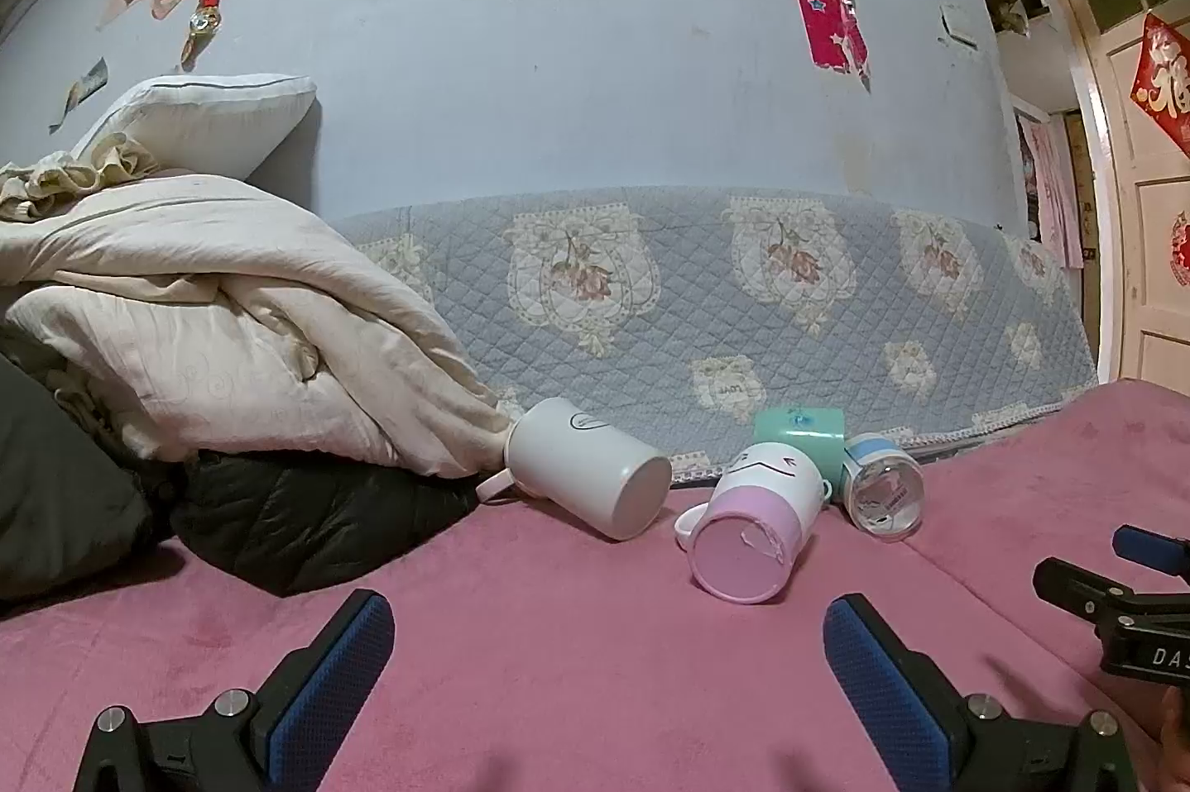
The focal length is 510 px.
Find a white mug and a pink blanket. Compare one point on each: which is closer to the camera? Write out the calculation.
White mug: at (563, 456), depth: about 38.3 cm
Pink blanket: at (591, 762), depth: about 17.0 cm
Comparison: 17.0 < 38.3
Answer: pink blanket
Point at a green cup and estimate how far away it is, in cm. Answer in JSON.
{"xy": [816, 430], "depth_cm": 44.8}
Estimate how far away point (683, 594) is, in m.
0.30
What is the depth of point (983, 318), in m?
0.65
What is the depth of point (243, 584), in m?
0.30
